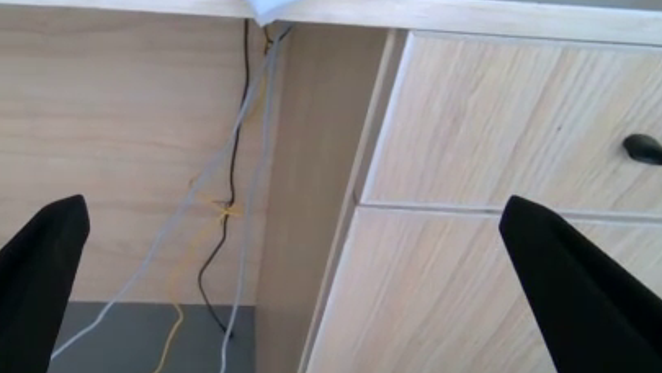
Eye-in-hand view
Query: So how far away from us is point (484, 43) in this picture in cm? Digits only.
Result: 29.9
Query: So how far away from us is point (288, 349) in this picture in cm? Digits only.
Result: 60.9
Query: So how far away from us is point (322, 352) in this picture in cm? Digits only.
Result: 50.5
